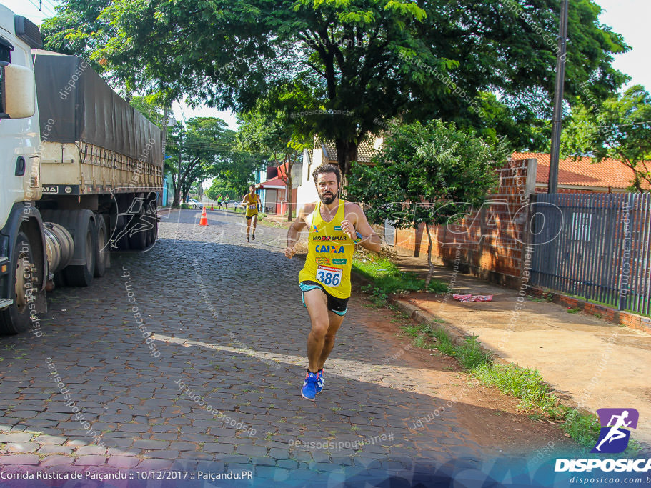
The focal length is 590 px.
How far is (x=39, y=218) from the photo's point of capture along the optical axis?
22.4 feet

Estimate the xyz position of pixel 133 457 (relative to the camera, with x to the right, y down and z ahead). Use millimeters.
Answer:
(-1160, 1294, 3559)

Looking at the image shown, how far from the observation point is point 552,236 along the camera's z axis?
10.3m

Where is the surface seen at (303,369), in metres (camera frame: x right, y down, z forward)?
(-0.22, 1.24, 5.78)

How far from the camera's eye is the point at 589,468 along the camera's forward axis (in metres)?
4.01

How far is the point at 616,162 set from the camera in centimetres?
3531

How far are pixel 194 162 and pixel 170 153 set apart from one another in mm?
3613

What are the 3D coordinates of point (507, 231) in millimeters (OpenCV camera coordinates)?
(3671, -260, 11876)

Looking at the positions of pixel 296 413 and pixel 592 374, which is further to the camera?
pixel 592 374

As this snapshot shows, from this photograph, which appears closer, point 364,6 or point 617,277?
point 617,277

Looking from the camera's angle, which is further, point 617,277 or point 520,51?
point 520,51

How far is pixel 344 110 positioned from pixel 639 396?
1098 cm

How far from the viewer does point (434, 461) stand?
3.91 metres

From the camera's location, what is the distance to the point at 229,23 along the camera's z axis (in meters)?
12.5

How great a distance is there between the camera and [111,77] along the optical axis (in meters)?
15.7

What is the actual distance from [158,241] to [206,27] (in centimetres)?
887

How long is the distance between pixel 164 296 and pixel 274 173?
70076 mm

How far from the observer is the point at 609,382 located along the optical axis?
5538 millimetres

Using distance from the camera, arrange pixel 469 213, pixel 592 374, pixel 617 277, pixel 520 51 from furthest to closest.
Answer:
pixel 520 51, pixel 469 213, pixel 617 277, pixel 592 374

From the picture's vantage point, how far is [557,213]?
33.5 feet

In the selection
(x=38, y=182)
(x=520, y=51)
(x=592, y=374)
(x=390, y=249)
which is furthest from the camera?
(x=390, y=249)

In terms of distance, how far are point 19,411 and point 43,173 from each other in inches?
210

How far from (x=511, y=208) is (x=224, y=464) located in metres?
9.45
